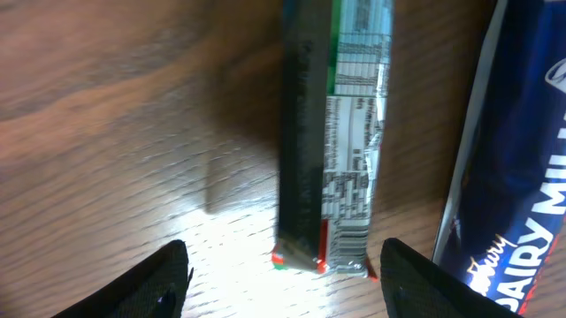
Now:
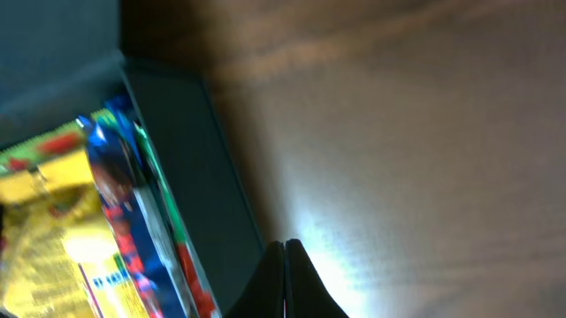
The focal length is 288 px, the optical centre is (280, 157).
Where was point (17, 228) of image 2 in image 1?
out of view
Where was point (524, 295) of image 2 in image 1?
out of view
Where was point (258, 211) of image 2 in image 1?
out of view
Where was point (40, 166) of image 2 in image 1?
out of view
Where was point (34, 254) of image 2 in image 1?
out of view
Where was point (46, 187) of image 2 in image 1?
out of view
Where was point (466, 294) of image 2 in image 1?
out of view
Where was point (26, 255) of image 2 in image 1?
out of view
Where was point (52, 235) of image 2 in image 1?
out of view
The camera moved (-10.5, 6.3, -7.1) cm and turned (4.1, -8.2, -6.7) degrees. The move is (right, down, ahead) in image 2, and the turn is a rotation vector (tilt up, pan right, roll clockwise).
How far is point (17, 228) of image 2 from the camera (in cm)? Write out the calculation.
Same point in image 1: out of view, so can't triangulate
Estimated depth ≈ 20.3 cm
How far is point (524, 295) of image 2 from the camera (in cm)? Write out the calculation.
Same point in image 1: out of view, so can't triangulate
Estimated depth ≈ 19.6 cm
